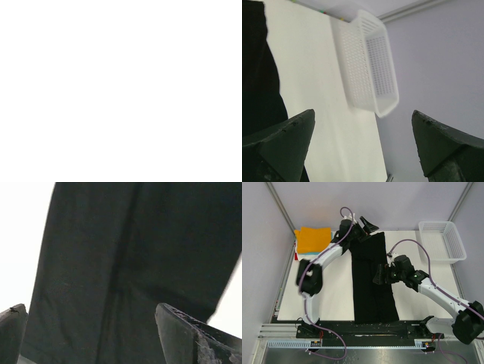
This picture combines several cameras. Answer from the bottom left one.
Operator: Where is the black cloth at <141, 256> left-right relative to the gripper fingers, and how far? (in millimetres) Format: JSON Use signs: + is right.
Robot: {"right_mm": 60}
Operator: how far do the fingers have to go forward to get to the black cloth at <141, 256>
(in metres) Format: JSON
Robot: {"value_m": 0.118}
